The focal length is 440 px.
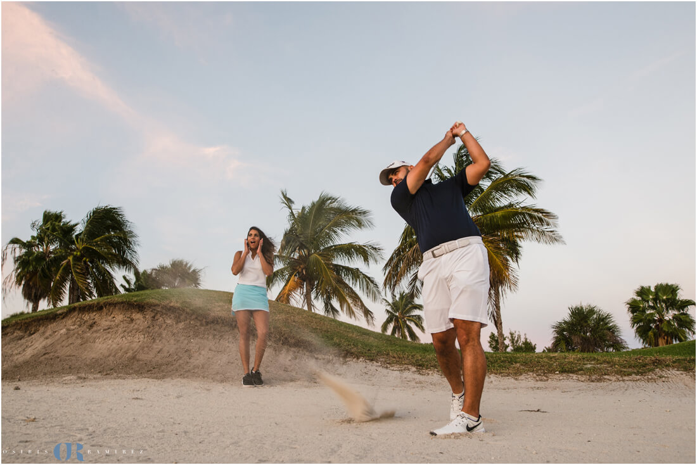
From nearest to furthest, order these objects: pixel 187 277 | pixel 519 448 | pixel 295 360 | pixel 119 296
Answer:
pixel 519 448 < pixel 295 360 < pixel 119 296 < pixel 187 277

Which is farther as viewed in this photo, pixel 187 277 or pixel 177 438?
pixel 187 277

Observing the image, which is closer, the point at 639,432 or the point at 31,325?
the point at 639,432

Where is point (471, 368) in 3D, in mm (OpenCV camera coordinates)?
(862, 956, 3115)

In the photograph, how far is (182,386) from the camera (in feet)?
19.6

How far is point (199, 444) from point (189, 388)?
3.37m

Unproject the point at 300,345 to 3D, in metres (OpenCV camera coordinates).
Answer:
(-1.04, 2.45, 9.60)

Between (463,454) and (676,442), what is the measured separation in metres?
1.43

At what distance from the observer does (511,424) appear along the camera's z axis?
3455 millimetres

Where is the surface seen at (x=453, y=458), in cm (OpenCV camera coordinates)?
(58, 124, 244)

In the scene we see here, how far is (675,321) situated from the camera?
24.1m

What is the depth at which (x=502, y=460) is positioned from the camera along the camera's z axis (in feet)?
7.81

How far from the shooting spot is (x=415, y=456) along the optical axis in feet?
8.16

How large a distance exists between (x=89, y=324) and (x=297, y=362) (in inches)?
198

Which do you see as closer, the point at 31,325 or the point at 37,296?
the point at 31,325

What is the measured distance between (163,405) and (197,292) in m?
8.29

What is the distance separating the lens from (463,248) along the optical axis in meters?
3.32

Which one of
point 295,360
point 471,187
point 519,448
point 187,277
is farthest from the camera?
point 187,277

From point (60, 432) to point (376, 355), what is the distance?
7.22m

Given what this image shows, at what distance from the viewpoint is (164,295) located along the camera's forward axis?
1088 cm

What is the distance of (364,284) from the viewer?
2355cm

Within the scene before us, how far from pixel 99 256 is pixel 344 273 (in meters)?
13.2

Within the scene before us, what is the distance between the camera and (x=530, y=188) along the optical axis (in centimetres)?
1827
